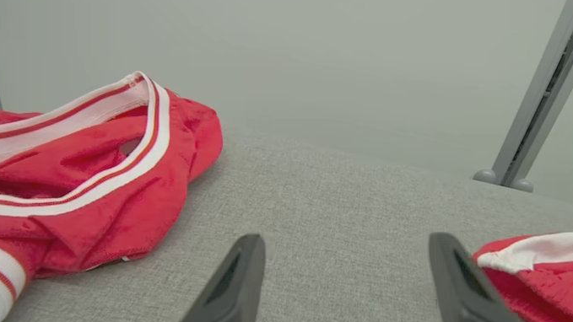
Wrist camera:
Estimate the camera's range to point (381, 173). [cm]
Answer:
Approx. 38 cm
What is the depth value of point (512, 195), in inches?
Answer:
Approx. 15 in
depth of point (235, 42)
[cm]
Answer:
Approx. 75 cm
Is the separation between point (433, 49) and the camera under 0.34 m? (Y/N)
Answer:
N
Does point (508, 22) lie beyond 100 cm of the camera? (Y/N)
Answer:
N
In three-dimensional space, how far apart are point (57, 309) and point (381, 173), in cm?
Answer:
Approx. 27 cm
